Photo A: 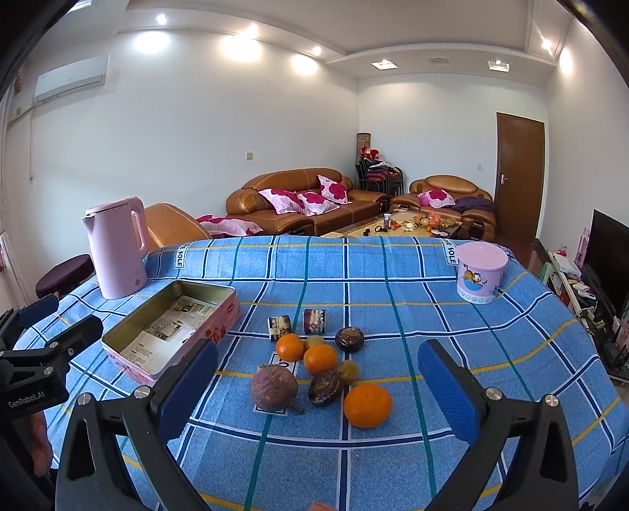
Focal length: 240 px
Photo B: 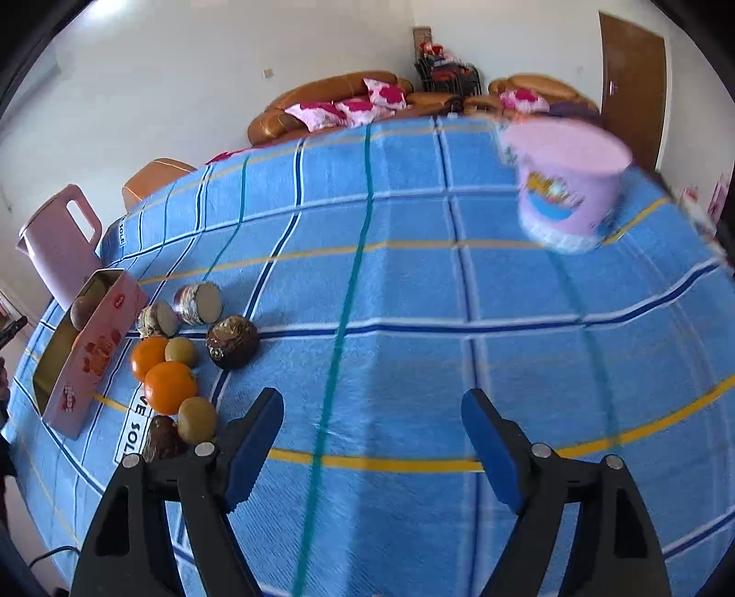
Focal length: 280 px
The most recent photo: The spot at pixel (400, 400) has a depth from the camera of 0.14 metres.
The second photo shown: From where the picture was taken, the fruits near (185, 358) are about 0.17 metres away.
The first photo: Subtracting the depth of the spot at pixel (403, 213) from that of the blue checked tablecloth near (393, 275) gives -1.88 metres.
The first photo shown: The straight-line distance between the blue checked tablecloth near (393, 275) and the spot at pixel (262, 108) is 3.00 metres.
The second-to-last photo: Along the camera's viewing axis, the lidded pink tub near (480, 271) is 0.34 metres out.
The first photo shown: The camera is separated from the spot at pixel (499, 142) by 2.64 metres.
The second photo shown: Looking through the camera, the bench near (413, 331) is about 0.16 metres away.
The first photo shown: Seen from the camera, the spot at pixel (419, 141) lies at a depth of 3.50 metres.
